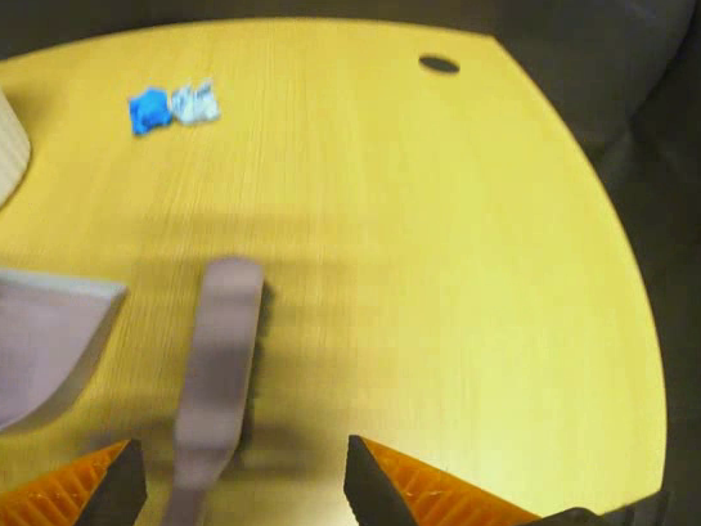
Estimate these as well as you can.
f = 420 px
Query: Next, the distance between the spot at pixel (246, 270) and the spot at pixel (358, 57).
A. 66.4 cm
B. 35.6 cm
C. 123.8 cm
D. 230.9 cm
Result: B.
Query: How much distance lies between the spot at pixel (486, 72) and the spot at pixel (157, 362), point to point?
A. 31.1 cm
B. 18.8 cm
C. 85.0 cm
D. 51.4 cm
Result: D.
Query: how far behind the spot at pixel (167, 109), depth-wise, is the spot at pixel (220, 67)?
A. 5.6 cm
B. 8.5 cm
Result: A.
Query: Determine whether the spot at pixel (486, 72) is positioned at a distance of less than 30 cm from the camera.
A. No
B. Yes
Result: A.
